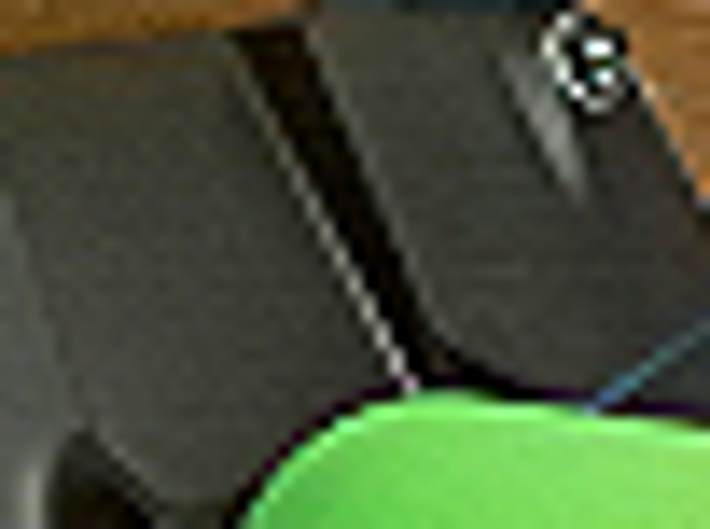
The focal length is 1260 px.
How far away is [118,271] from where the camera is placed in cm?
58.8

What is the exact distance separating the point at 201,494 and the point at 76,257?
125mm

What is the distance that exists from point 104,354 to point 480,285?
0.201 meters

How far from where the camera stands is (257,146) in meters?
0.671

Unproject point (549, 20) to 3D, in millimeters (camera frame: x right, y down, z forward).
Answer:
(109, -143, 777)

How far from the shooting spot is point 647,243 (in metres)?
0.745

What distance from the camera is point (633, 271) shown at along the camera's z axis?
0.728 metres

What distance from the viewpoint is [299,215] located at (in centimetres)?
65.8

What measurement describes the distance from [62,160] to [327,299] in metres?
0.149

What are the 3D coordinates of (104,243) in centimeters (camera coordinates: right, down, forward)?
(-11.9, -1.0, 59.3)

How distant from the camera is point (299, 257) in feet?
2.117

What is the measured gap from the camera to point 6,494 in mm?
468

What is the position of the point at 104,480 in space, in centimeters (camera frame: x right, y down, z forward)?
(-9.6, 8.4, 48.2)

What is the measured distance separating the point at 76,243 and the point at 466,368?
19.7 cm

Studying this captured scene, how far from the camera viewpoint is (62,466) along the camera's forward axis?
1.582ft

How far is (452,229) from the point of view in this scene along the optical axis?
66.6 centimetres
